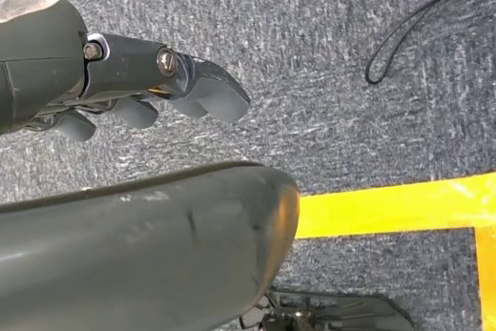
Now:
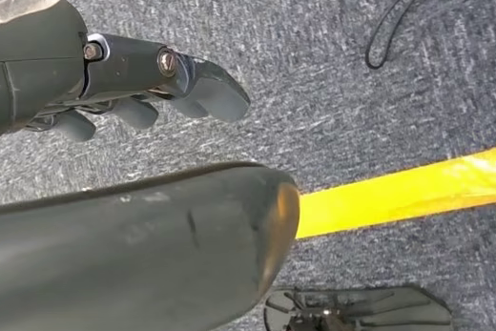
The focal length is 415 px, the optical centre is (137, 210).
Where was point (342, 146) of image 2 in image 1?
[333, 155]
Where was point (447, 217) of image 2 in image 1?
[423, 235]
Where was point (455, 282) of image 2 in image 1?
[421, 297]
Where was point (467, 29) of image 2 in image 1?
[467, 55]
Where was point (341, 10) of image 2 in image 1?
[347, 18]
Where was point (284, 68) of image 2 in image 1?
[285, 70]
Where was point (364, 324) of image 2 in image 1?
[332, 328]
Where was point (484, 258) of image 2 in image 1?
[450, 278]
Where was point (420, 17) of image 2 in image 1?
[423, 37]
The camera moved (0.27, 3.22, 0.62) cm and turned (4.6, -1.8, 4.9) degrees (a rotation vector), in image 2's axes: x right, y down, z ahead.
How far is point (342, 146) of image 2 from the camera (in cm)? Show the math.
Match in image 1: (333, 155)
Lens distortion: small
With the camera's turn undone = (333, 155) rotated by (-4.6, 1.8, -4.9) degrees = (343, 171)
Shift in y = 171 - 146 = 25 px
Pixels from centre = 171 - 210 = -39 px
Depth = (focal length * move down - pixels from centre * move ahead) / shift = (415 * 3.22 - (-39) * 0.62) / 25 = (1336.3 - (-24.18)) / 25 = 1360.48 / 25 = 54.4 cm
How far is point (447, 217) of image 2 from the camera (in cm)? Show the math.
Match in image 1: (423, 235)
Lens distortion: too large to triangulate
Depth ≈ 49.1 cm
